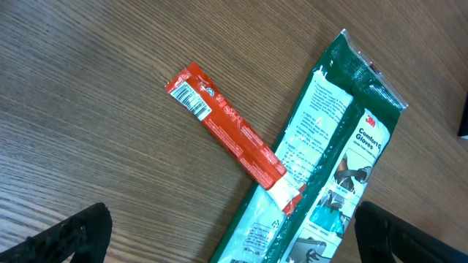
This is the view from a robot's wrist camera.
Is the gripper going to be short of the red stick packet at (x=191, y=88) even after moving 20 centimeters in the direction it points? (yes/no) No.
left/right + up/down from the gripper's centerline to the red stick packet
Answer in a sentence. The lateral and vertical move bringing the gripper in line with the red stick packet is 3.5 centimeters to the left and 1.9 centimeters up.
